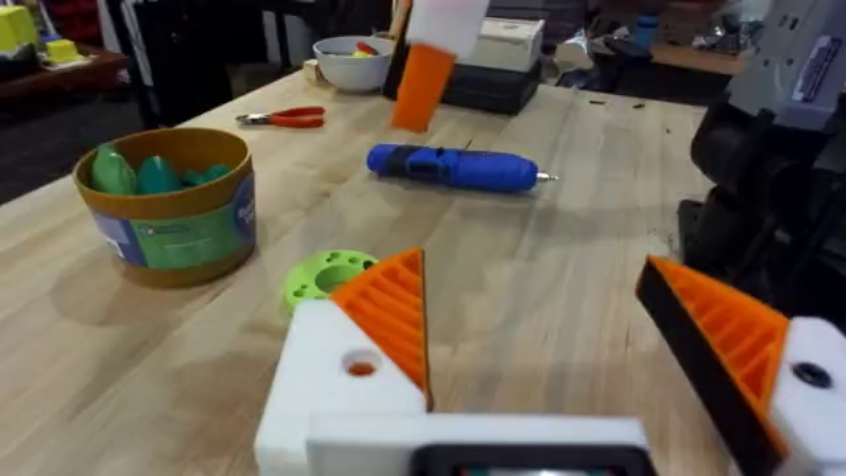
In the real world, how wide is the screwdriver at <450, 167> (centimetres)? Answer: 4.5
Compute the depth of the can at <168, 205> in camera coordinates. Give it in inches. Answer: 14.5
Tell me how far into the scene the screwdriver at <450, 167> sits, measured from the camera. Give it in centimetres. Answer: 56.4
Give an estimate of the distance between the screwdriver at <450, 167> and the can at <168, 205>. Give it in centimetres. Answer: 30.6
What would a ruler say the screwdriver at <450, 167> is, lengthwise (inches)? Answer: 8.3
